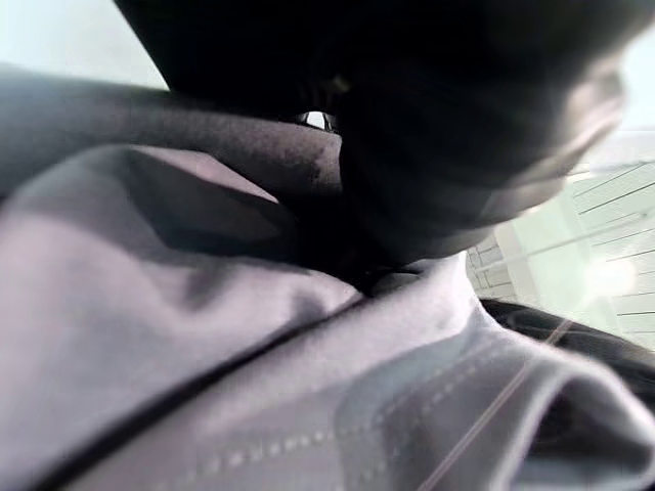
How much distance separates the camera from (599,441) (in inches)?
3.68

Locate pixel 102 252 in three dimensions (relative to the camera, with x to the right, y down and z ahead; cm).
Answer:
(-6.9, -0.3, 9.6)

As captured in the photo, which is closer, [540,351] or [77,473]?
[77,473]

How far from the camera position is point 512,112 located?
6.7 cm

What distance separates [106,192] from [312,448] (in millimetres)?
99

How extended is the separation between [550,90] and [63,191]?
0.129 meters

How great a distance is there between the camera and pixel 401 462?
84mm

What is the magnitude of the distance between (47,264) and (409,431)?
11.0 centimetres

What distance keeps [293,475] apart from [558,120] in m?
0.100

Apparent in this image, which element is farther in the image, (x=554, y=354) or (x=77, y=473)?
(x=554, y=354)

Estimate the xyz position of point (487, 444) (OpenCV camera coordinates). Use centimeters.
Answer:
(4.0, 4.8, 8.5)

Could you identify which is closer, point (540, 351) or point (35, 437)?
point (35, 437)

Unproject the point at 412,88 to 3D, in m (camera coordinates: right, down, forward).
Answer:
(0.017, -0.039, 0.072)

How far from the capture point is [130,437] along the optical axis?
0.076 meters

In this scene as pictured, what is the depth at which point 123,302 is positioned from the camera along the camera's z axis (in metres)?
0.089

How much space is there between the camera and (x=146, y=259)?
99 millimetres

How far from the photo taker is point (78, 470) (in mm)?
71

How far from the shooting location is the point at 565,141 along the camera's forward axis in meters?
0.071

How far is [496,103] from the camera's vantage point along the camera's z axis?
0.067m

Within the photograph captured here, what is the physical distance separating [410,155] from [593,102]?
0.123 ft
